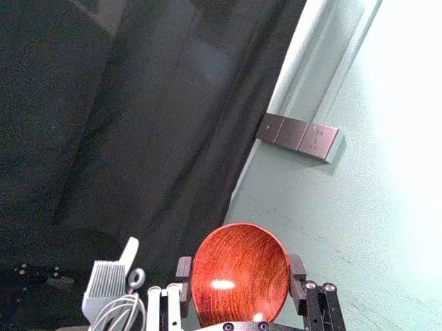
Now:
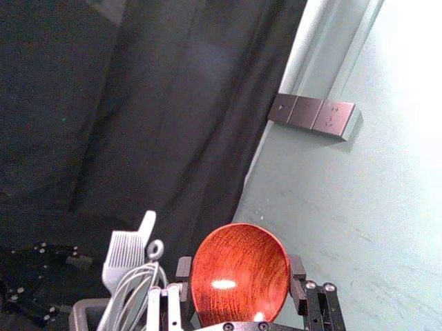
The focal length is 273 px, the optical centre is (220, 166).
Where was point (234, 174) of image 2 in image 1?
[221, 190]
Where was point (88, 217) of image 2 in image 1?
[71, 230]
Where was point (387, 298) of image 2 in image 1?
[364, 320]
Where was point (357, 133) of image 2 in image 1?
[340, 157]
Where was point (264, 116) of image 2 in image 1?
[253, 132]
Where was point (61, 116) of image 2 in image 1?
[49, 129]
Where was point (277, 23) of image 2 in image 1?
[268, 45]
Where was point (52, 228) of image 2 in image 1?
[34, 241]
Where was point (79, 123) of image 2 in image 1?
[68, 136]
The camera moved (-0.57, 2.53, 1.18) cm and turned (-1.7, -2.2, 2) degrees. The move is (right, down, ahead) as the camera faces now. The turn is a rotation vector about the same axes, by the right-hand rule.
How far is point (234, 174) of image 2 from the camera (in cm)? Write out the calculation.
In image 1: (221, 190)
Lens distortion: small
With the camera's turn undone = (221, 190) rotated by (1.7, 2.2, -2) degrees = (232, 182)
Parallax in y = 182 - 174 = 8 px, too small to triangulate
Depth by eye ~ 89.7 cm
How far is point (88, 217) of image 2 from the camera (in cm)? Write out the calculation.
In image 1: (71, 230)
Lens distortion: small
With the camera's turn undone = (71, 230) rotated by (1.7, 2.2, -2) degrees = (87, 225)
Parallax in y = 225 - 217 = 8 px, too small to triangulate
Depth by eye ~ 79.1 cm
